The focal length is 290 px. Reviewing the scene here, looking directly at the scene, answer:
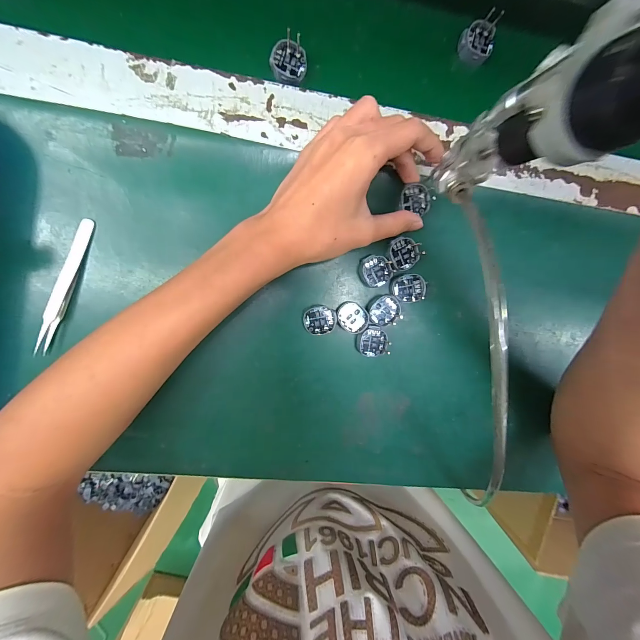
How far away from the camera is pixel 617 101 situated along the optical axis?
91 mm

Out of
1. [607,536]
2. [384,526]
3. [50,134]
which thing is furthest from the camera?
[384,526]

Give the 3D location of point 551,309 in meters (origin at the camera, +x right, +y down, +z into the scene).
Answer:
(0.221, -0.010, 0.274)

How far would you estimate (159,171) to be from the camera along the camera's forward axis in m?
0.22

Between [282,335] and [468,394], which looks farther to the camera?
[468,394]

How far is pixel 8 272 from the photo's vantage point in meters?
0.23

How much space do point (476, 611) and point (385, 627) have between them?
74mm

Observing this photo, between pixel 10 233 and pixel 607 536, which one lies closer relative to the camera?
pixel 607 536

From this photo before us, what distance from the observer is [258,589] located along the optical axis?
0.21 metres

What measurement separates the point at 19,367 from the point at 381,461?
0.32 m

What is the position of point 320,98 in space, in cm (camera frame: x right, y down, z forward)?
(0.1, -18.2, 23.5)

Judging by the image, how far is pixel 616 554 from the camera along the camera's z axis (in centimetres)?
18.4

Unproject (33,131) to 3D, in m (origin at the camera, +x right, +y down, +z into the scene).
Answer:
(-0.214, -0.141, 0.215)

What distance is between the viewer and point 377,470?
27.5 centimetres

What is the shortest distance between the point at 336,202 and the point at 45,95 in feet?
0.77

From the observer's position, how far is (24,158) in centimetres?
22.0

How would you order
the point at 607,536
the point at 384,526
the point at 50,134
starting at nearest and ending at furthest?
the point at 607,536, the point at 50,134, the point at 384,526

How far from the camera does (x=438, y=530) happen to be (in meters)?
0.27

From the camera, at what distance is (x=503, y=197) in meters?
0.26

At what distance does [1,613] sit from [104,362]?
127mm

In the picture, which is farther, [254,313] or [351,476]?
[351,476]

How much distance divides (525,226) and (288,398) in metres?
0.27

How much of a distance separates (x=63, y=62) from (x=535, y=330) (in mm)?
454
